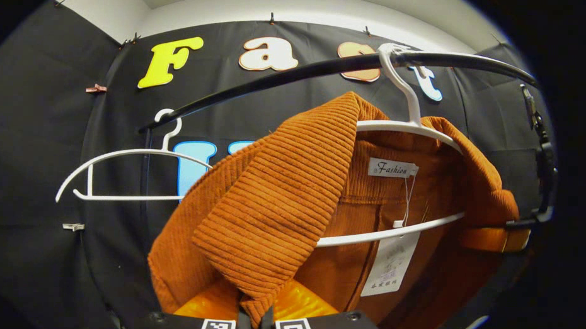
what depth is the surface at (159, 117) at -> Roughly 11.9 inches
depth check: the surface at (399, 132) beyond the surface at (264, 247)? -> Yes
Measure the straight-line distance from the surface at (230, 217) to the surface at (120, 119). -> Roughly 35.3 inches
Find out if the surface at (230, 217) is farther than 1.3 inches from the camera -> Yes
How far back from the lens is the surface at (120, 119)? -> Roughly 23.4 inches
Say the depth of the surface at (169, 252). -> Roughly 3.3 inches
